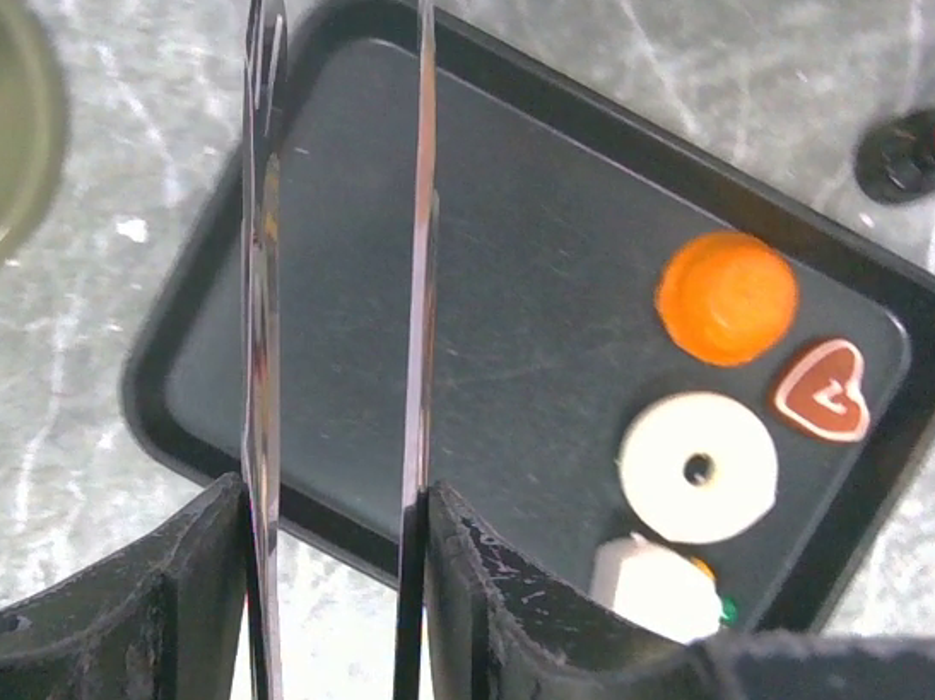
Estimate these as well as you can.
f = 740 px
If objects in the photo were listed from top to bottom, which of the white doughnut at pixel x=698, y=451 or the orange pastry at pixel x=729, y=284 would come earlier?
The orange pastry

For the quickest grab of the brown heart cookie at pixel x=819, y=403, should the gripper parked at the left or right edge of the picture be used?
Right

